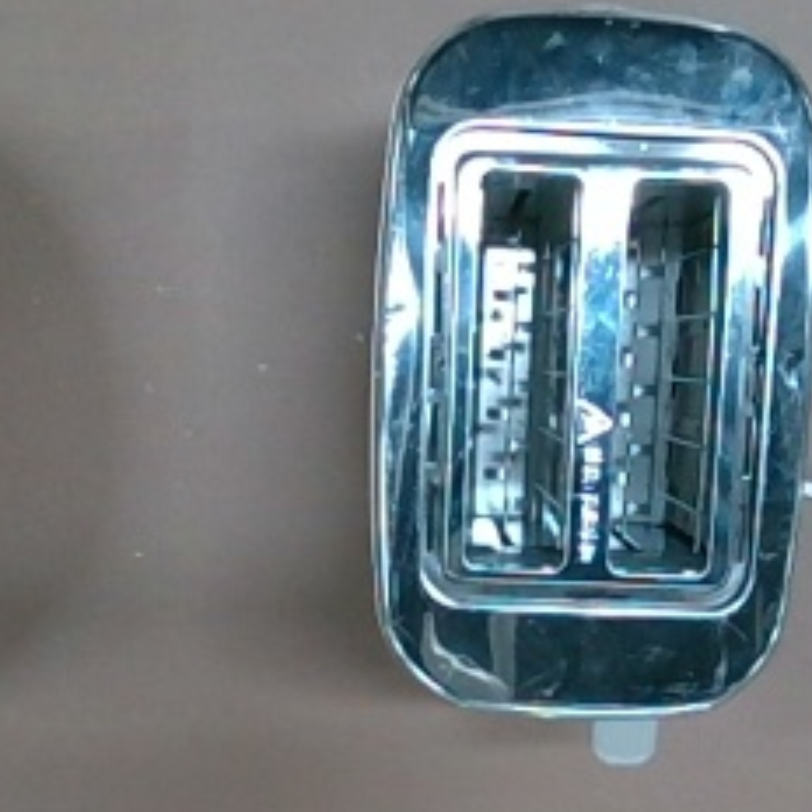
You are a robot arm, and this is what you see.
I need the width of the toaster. roughly 15.2 cm
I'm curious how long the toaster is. roughly 24.6 cm
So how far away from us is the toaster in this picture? roughly 47.8 cm
